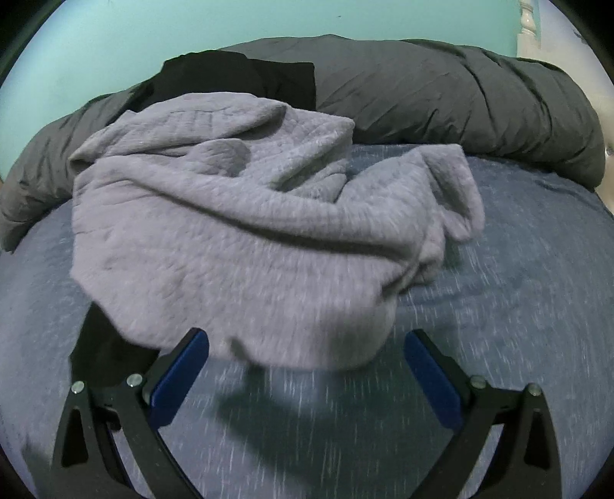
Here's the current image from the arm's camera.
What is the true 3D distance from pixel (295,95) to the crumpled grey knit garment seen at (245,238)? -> approx. 23.7 cm
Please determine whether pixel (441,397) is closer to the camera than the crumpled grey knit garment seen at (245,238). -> yes
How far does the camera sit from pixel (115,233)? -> approx. 14.6 cm
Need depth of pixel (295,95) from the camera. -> approx. 24.7 cm
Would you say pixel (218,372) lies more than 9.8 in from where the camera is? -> no
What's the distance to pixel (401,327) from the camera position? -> approx. 15.4 cm
